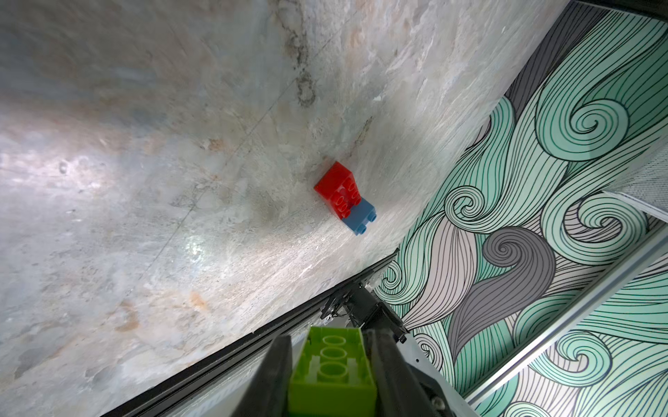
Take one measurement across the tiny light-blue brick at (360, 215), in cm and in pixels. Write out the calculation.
Actual size ≈ 3.0 cm
Opposite edges: (350, 228), (370, 204)
Size in pixels = sqrt((370 - 350)^2 + (228 - 204)^2) = 31 px
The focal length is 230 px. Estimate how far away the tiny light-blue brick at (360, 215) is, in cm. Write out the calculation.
Depth = focal length * actual size / size in pixels = 230 * 3.0 / 31 = 22.3 cm
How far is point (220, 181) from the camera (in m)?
0.135
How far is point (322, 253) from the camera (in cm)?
31.0
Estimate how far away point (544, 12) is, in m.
0.416
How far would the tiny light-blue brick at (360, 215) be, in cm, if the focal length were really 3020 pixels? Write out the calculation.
Depth = focal length * actual size / size in pixels = 3020 * 3.0 / 31 = 292.3 cm
